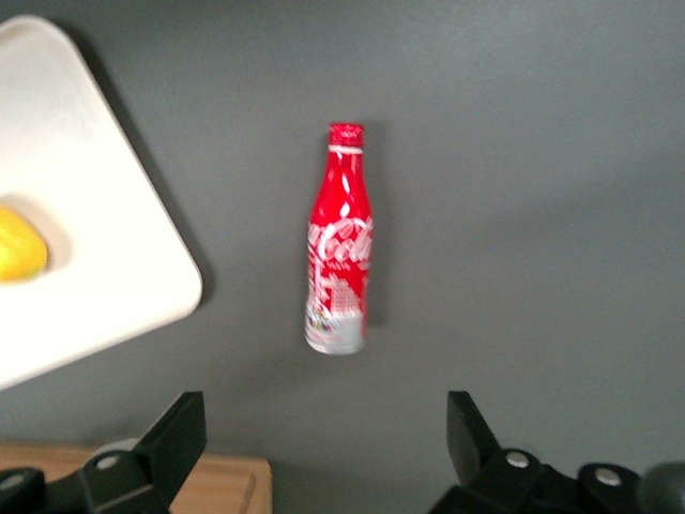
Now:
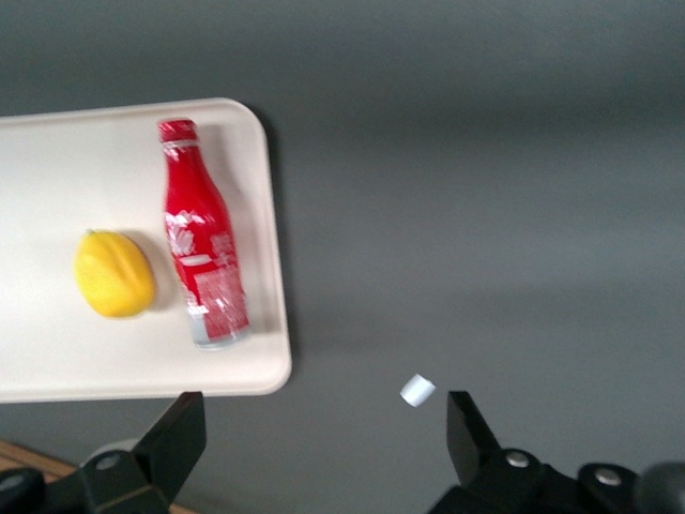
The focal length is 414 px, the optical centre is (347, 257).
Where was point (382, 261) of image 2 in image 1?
[243, 136]
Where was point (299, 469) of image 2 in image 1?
[253, 377]
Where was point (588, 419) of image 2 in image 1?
[515, 230]
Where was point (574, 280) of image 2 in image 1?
[443, 84]
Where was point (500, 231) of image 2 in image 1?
[347, 60]
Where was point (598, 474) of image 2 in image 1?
on the gripper
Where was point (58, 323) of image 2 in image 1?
out of view
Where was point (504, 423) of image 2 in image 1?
[432, 264]
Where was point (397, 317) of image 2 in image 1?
[281, 189]
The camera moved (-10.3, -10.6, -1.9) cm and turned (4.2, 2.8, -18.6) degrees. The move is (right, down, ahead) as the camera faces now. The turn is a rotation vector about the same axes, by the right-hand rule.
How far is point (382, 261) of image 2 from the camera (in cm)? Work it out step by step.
In image 1: (243, 136)
Lens distortion: small
With the camera's turn undone = (243, 136) rotated by (-4.2, -2.8, 18.6) degrees = (263, 137)
Shift in y = 137 - 261 = -124 px
Pixels from centre = 137 - 257 = -120 px
Depth = (focal length · move down - pixels from centre · move ahead) / shift = (414 · (-10.6) - (-120) · (-1.9)) / (-124) = (-4388.4 - 228) / (-124) = -4616.4 / (-124) = 37.2 cm
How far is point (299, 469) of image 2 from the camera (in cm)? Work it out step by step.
In image 1: (253, 377)
Lens distortion: small
With the camera's turn undone = (253, 377) rotated by (-4.2, -2.8, 18.6) degrees = (190, 371)
Shift in x = 190 - 299 = -109 px
Pixels from centre = 190 - 347 = -157 px
Depth = (focal length · move right - pixels from centre · move ahead) / shift = (414 · (-10.3) - (-157) · (-1.9)) / (-109) = (-4264.2 - 298.3) / (-109) = -4562.5 / (-109) = 41.9 cm
